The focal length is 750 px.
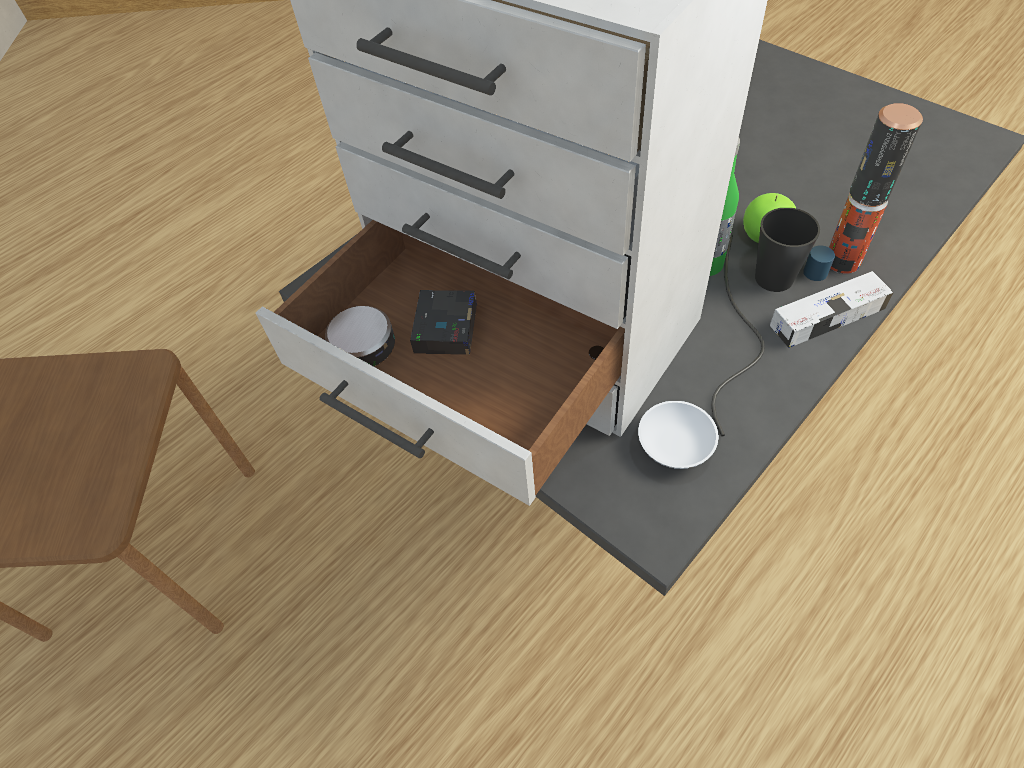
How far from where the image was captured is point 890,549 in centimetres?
162.1

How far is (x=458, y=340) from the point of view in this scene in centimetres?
94.2

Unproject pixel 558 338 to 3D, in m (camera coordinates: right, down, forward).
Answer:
(0.060, -0.059, 0.969)

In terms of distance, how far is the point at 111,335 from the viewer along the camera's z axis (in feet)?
7.00

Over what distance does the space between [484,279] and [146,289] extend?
160.8 centimetres

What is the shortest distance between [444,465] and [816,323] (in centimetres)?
99.9

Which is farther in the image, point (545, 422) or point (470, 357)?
point (470, 357)

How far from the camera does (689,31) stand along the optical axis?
603 mm

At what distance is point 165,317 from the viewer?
216.2 centimetres

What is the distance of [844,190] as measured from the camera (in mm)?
1272

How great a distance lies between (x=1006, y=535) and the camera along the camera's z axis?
162.2 cm

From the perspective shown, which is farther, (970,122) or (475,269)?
(970,122)

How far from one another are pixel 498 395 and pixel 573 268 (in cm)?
20.4

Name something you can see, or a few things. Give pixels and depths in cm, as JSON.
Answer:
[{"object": "bowl", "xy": [678, 434], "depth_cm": 101.1}]

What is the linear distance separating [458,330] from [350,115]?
28.2 centimetres

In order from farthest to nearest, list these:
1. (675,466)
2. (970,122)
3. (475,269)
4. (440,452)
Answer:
(970,122) → (475,269) → (675,466) → (440,452)

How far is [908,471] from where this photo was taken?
172.5 centimetres

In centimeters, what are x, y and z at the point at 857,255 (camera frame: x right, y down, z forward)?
(51.8, -19.3, 112.6)
